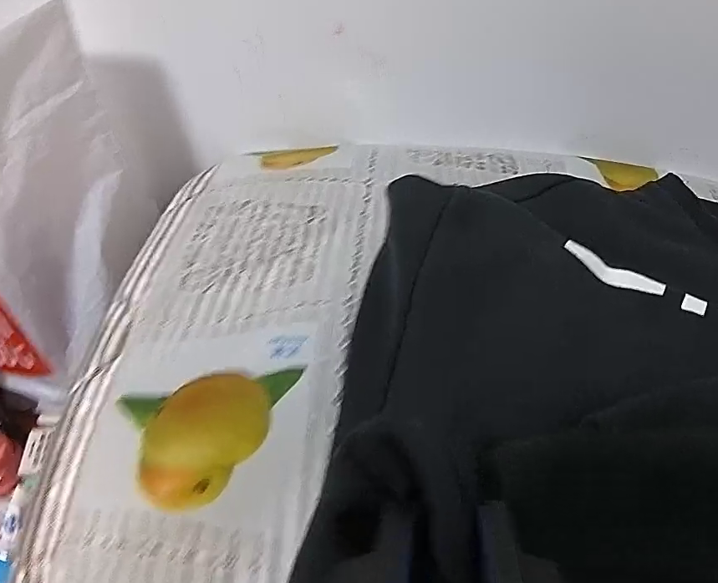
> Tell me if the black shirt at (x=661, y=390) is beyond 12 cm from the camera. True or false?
True
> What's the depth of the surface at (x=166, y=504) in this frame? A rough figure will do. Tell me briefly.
Close to 17 cm.
